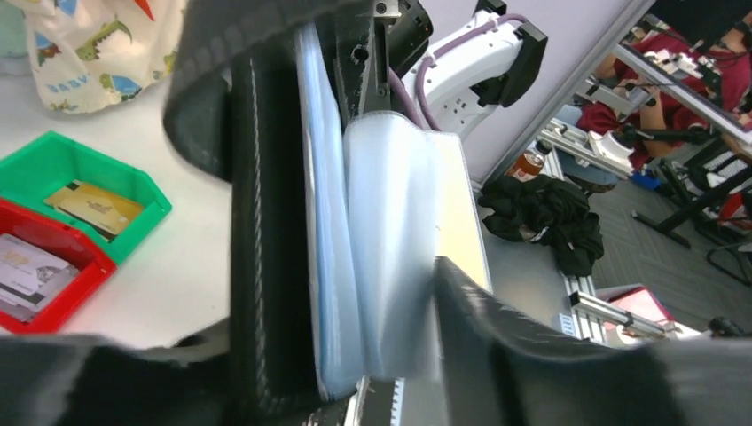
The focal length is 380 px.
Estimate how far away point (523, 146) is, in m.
0.903
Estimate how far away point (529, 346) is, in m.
0.065
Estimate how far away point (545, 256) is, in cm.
91.8
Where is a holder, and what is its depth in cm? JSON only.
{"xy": [332, 222], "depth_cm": 10.3}
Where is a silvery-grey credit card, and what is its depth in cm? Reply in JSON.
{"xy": [27, 265], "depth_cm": 45.9}
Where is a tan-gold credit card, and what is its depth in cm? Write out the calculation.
Position in the image: (93, 206)
Edge pixels: (66, 186), (127, 225)
Size in pixels = sqrt((127 - 66)^2 + (225 - 186)^2) = 72 px
Physical size ≈ 10.9 cm
Depth = focal length * physical size / size in pixels = 380 * 10.9 / 72 = 57.5 cm
